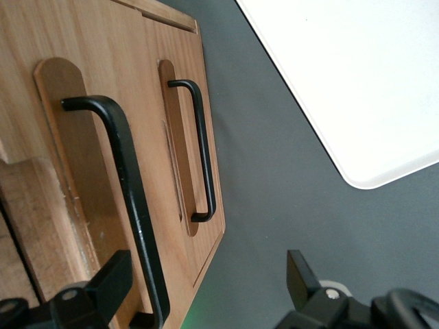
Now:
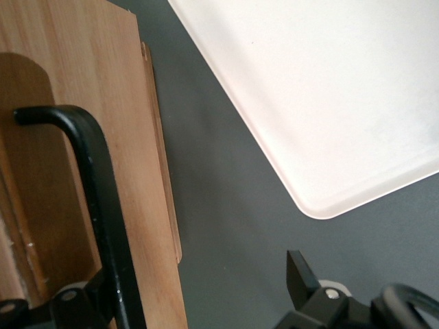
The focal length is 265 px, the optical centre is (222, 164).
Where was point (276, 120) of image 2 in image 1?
[327, 96]
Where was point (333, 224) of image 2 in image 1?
[375, 193]
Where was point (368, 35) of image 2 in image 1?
[426, 10]
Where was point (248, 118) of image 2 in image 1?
[299, 94]
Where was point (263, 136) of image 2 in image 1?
[312, 111]
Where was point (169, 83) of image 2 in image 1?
[220, 60]
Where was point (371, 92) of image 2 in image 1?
[423, 66]
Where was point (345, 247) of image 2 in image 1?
[385, 214]
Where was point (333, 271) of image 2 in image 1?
[372, 237]
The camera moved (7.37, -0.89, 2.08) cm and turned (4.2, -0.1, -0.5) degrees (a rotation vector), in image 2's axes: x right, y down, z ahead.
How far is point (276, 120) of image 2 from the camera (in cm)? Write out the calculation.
In image 1: (327, 96)
Lens distortion: small
With the camera's turn undone = (327, 96) rotated by (-4.2, 0.1, 0.5) degrees = (326, 117)
Disparity in x = 326 - 276 = 50 px
Pixels from centre = 326 - 222 = 104 px
Depth = (focal length * move right - pixels from centre * move ahead) / disparity = (265 * 7.37 - 104 * 2.08) / 50 = (1953.05 - 216.32) / 50 = 1736.73 / 50 = 34.7 cm
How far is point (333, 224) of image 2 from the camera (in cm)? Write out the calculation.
In image 1: (375, 193)
Lens distortion: small
With the camera's turn undone = (375, 193) rotated by (-4.2, 0.1, 0.5) degrees = (377, 214)
Disparity in x = 377 - 333 = 44 px
Pixels from centre = 377 - 222 = 155 px
Depth = (focal length * move right - pixels from centre * move ahead) / disparity = (265 * 7.37 - 155 * 2.08) / 44 = (1953.05 - 322.4) / 44 = 1630.65 / 44 = 37.1 cm
